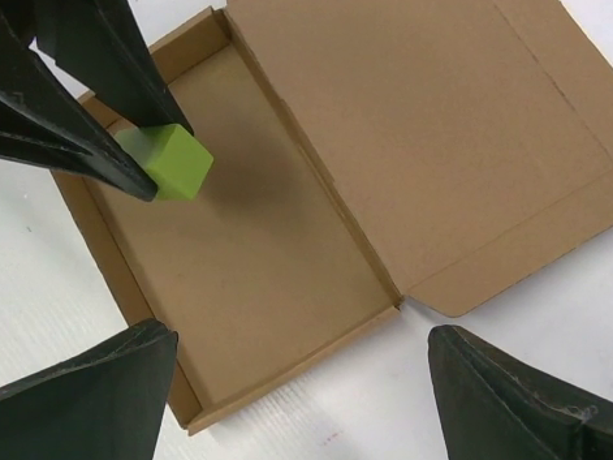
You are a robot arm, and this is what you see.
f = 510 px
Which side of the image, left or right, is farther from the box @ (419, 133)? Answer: left
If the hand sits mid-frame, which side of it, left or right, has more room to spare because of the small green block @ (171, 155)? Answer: right
